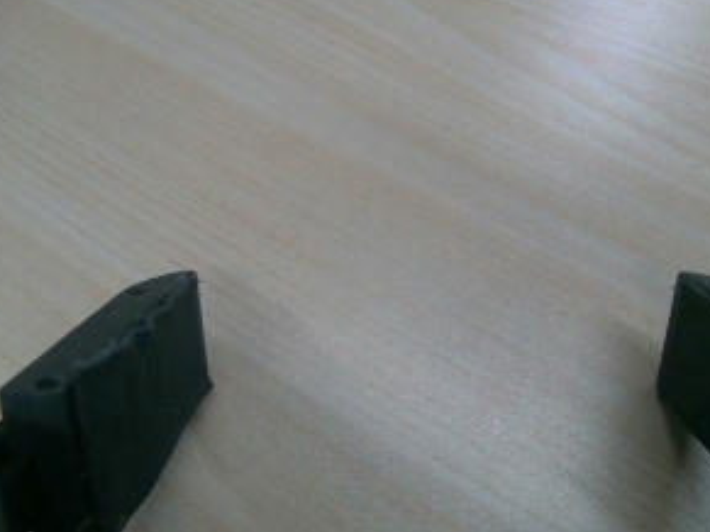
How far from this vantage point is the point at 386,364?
4.20 inches

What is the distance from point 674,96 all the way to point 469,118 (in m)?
0.055

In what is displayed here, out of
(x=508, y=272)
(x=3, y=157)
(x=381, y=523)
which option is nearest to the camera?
(x=381, y=523)

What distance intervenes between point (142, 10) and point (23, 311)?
0.308 feet

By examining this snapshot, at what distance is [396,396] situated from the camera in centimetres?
10.4

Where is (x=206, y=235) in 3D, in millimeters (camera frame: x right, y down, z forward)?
(-33, -7, 122)

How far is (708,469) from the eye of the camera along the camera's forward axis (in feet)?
0.311

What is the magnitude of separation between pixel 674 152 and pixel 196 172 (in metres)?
0.117

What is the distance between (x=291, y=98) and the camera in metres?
0.139

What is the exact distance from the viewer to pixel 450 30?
147 mm

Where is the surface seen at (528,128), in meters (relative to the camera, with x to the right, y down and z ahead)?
(0.044, -0.035, 0.131)

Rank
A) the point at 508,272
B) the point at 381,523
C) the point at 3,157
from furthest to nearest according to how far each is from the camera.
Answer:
1. the point at 3,157
2. the point at 508,272
3. the point at 381,523

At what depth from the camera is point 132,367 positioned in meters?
0.067

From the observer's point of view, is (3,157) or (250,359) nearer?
(250,359)

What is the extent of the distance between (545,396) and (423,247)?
0.131ft

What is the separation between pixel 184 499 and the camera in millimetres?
98

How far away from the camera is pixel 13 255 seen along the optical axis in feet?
0.400

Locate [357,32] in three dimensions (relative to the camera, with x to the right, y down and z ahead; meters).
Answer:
(0.001, -0.066, 0.148)

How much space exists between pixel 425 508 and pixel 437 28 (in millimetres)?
124

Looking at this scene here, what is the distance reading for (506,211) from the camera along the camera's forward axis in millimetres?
121

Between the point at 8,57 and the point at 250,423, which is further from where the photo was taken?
the point at 8,57

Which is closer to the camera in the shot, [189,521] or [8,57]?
[189,521]

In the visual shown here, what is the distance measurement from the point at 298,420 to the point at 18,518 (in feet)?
0.172
